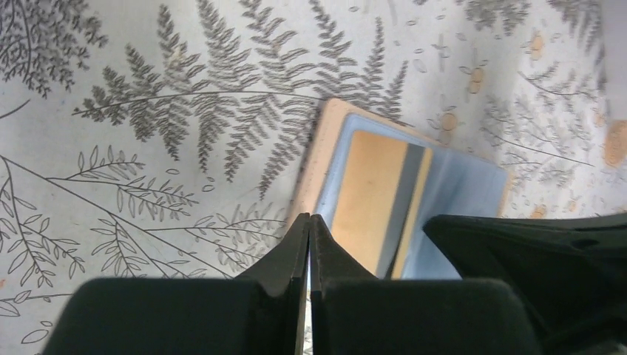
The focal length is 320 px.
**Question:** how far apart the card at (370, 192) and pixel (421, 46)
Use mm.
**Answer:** About 88mm.

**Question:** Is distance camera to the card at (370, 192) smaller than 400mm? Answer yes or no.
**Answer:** Yes.

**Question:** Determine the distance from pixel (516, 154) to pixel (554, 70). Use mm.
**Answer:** About 68mm.

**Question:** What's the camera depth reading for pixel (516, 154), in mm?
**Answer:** About 233mm.

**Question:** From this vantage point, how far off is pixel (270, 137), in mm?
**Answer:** About 154mm.

